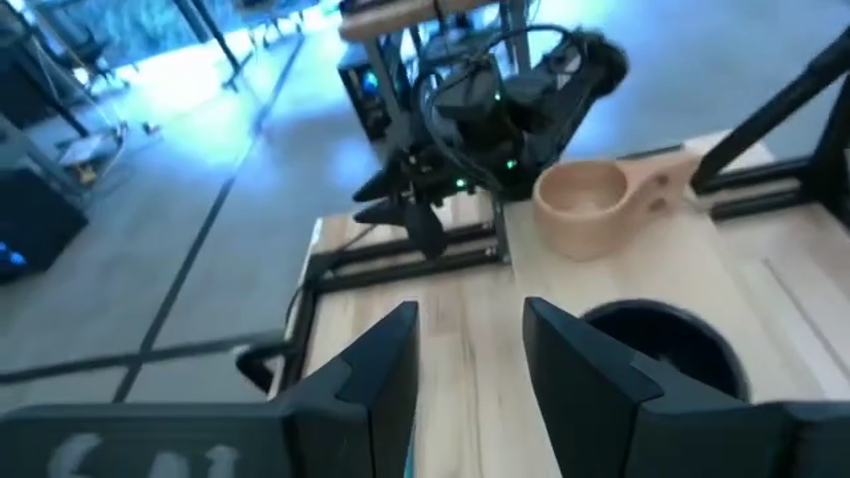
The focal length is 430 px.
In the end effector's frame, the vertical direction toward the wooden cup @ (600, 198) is down.
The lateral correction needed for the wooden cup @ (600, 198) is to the right.
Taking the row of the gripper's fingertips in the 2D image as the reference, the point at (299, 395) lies below it.
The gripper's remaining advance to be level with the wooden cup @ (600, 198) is 13.7 in.
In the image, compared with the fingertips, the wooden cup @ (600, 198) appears higher.
